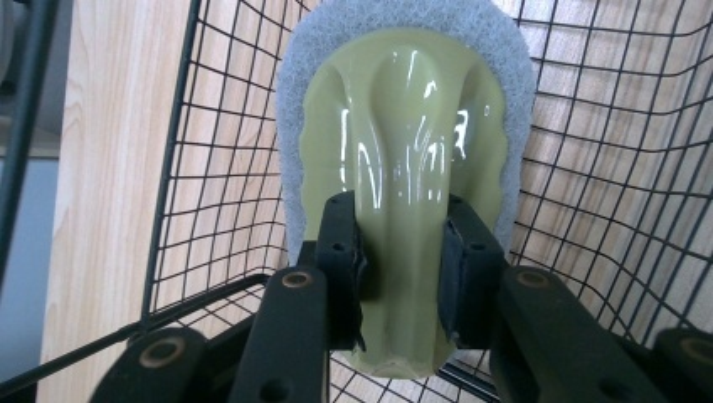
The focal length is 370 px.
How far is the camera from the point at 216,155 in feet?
0.71

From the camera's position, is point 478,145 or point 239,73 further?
point 239,73

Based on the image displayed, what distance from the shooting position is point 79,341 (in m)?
0.29

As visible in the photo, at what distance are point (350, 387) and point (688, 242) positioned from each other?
0.517 feet

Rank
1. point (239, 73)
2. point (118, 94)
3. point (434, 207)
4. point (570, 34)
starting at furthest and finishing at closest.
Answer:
point (118, 94), point (239, 73), point (570, 34), point (434, 207)

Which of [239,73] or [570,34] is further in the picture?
[239,73]

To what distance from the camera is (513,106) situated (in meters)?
0.10

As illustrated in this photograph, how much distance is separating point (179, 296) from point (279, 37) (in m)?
0.17

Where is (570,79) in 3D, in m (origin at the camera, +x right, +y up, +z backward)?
(0.082, 0.047, -0.139)

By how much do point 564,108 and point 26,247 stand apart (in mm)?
1423

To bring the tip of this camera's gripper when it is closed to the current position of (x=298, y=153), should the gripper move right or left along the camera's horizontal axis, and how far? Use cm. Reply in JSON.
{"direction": "left", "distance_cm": 2.8}

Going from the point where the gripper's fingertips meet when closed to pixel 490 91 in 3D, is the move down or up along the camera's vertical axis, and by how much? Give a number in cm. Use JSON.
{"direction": "up", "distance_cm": 3.6}

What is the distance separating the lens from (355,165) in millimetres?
87

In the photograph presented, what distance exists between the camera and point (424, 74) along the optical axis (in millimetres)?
83

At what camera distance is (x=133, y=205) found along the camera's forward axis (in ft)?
0.82

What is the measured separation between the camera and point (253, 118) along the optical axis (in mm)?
203

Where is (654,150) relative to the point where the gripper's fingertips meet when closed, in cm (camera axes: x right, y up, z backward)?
(9.0, 2.5, -0.7)

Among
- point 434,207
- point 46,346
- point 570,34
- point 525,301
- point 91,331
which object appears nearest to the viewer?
point 525,301

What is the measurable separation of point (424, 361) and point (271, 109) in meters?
0.15

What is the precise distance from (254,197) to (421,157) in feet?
0.47

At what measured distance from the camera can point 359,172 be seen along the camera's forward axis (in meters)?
0.09

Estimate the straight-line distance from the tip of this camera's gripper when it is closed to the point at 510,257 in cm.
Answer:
7.0

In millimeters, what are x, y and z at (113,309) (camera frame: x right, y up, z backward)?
(-181, -80, -270)

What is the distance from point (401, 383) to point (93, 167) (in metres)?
0.26

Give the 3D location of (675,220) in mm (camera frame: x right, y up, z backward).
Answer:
(111, -7, -126)

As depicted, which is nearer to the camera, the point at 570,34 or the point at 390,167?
the point at 390,167

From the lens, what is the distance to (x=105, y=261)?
26.8 centimetres
